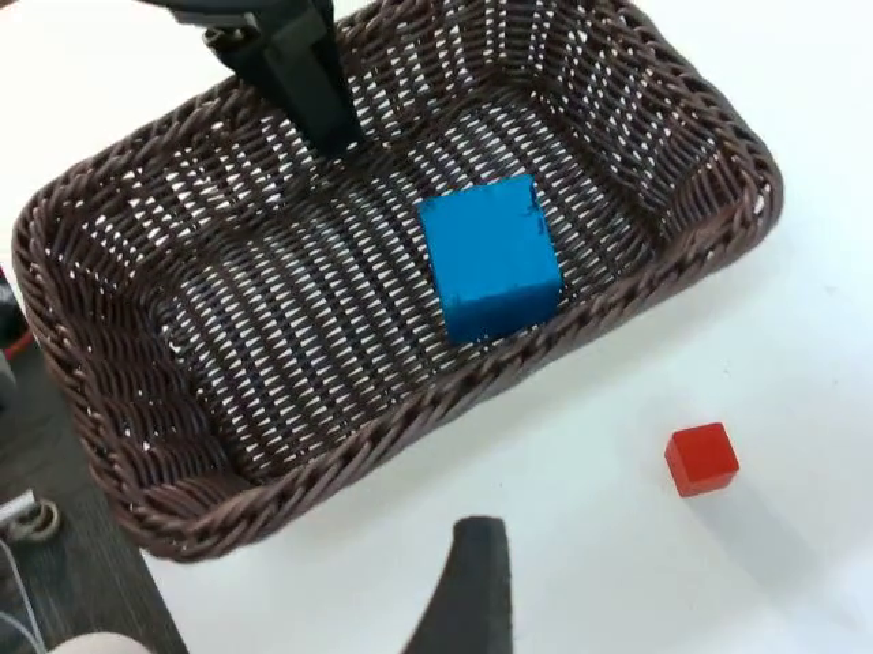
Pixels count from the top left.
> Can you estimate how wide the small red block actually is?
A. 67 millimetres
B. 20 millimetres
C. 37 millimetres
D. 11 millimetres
C
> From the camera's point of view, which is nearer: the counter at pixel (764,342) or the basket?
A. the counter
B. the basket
B
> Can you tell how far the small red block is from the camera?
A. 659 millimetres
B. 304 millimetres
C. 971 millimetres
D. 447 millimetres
D
